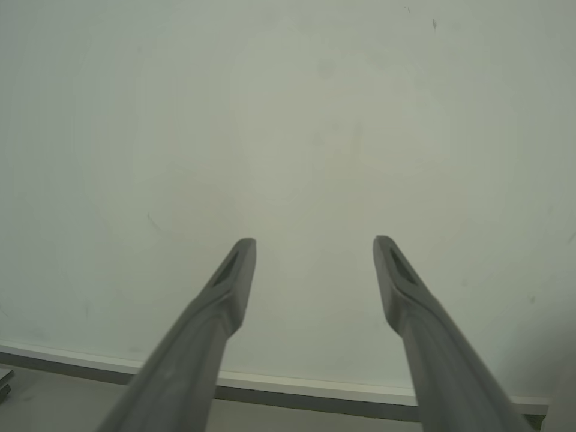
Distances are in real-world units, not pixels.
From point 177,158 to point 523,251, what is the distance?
1.467 feet

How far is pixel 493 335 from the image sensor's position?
1.213 feet

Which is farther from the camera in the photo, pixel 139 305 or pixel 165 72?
pixel 139 305

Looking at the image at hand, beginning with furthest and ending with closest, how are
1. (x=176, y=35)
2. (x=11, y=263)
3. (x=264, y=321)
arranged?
(x=11, y=263) > (x=264, y=321) > (x=176, y=35)

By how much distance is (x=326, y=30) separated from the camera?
299 mm

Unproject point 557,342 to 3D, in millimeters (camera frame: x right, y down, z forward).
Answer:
(362, 172, 348)

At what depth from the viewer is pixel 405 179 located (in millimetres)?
329

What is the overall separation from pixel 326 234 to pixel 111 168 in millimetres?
311

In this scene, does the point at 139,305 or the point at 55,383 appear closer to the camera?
the point at 139,305

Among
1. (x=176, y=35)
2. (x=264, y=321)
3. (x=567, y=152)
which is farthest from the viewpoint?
(x=264, y=321)

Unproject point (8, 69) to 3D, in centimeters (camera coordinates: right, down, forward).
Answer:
(-38.1, -20.0, 42.4)

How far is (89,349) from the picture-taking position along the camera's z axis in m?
0.61

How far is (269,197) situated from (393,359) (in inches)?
12.00

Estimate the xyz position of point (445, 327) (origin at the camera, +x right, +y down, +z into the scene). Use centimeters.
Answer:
(4.0, 2.8, 7.0)

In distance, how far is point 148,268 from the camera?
488 mm

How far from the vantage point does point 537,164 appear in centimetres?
28.4

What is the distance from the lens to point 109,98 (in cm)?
39.8

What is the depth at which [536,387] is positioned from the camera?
15.01 inches

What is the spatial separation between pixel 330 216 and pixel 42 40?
430 millimetres

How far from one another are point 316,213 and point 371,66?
0.589ft

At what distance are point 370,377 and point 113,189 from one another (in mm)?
481

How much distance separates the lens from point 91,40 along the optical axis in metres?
0.38

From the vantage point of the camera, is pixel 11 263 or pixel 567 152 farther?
pixel 11 263
